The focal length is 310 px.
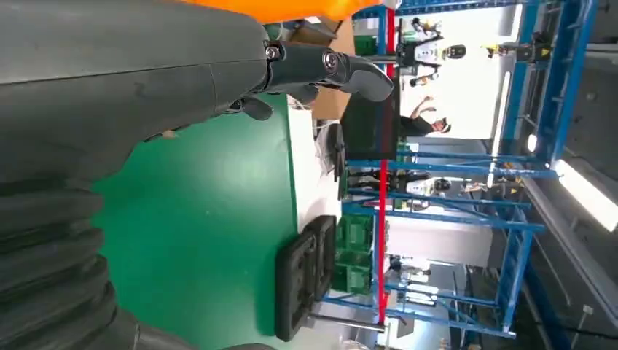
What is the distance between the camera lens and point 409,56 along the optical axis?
3.209 meters

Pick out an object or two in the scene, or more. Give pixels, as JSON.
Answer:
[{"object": "black case", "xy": [306, 280]}, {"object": "green mat", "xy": [204, 219]}]
